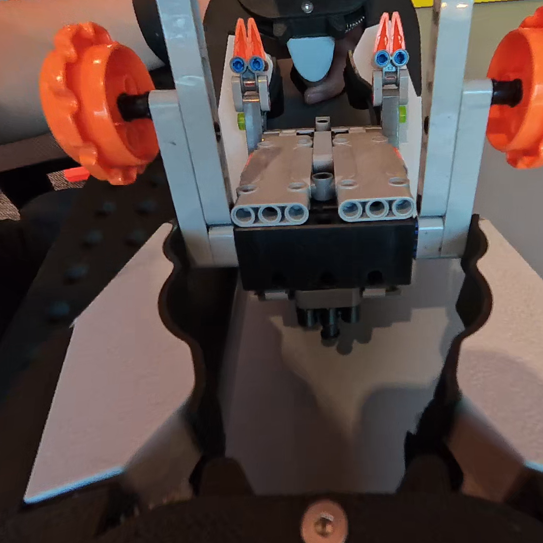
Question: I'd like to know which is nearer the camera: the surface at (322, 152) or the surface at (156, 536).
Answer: The surface at (156, 536).

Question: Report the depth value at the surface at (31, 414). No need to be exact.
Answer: 8 centimetres.

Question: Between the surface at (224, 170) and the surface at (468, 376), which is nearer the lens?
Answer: The surface at (468, 376).

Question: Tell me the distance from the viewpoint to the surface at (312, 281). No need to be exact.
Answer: 12 centimetres.

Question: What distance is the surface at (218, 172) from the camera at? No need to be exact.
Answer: 11 centimetres.

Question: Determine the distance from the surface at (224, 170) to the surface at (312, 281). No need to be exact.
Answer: 4 centimetres.

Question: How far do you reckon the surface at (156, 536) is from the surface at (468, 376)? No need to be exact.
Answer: 5 centimetres.

